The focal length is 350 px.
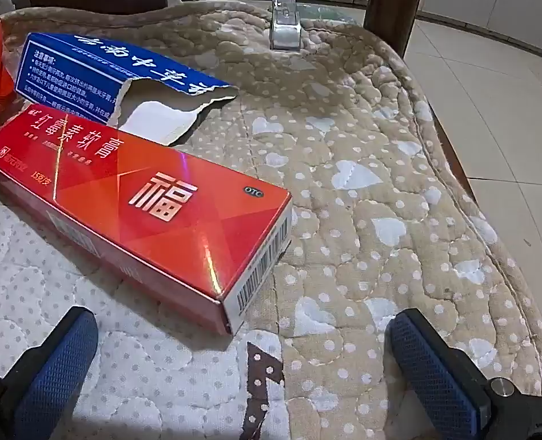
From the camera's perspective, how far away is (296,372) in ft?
0.279

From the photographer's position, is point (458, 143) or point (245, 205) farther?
point (458, 143)

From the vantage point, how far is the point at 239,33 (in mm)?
175

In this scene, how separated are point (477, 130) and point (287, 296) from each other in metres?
0.918

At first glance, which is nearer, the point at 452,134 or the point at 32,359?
the point at 32,359

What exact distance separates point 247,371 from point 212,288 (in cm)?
3.0

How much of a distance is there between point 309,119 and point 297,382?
3.99 inches

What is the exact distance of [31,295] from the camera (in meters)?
0.094

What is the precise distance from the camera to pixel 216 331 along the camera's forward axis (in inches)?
3.46

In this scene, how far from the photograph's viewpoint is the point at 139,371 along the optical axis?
0.084m

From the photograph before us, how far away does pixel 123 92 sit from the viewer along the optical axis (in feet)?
0.380

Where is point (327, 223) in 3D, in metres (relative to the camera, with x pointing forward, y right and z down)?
(0.110, 0.018, 0.001)

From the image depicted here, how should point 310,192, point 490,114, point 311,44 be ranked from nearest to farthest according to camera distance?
1. point 310,192
2. point 311,44
3. point 490,114

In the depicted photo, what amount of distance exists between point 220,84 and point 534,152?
0.996 m

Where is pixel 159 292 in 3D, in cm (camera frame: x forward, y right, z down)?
(8.5, -2.8, 1.9)

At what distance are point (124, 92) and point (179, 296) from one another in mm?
82

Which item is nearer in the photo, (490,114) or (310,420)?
(310,420)

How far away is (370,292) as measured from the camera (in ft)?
0.317

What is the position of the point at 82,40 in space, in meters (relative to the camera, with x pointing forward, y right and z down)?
(0.127, -0.084, -0.081)

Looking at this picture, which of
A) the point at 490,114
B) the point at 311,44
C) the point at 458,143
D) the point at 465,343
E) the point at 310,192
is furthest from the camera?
the point at 490,114

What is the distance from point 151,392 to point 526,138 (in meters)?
1.087

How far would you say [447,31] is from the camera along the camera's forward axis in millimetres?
1112

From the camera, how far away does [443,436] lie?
0.064m
